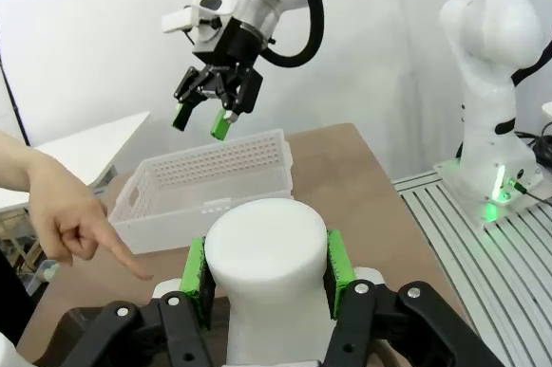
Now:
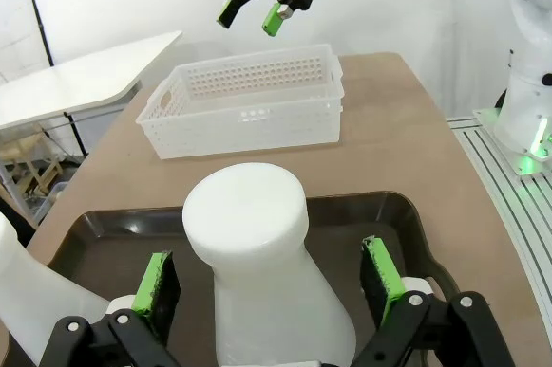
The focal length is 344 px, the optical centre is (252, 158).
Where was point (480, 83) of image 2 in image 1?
[445, 126]
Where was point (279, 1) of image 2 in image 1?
[224, 107]
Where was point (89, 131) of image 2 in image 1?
hidden
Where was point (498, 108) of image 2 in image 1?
[458, 158]
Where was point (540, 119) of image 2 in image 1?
[497, 167]
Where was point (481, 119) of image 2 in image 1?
[441, 173]
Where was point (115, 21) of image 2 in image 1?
[86, 102]
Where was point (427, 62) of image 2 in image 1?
[390, 114]
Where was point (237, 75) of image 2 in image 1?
[199, 165]
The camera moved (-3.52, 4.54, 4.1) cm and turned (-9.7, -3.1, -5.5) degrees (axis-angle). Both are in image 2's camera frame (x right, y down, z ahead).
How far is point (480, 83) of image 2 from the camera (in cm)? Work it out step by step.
In image 1: (445, 126)
Lens distortion: too large to triangulate
Depth: about 127.9 cm
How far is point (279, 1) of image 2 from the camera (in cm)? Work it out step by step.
In image 1: (224, 107)
Lens distortion: too large to triangulate
Depth: about 38.7 cm
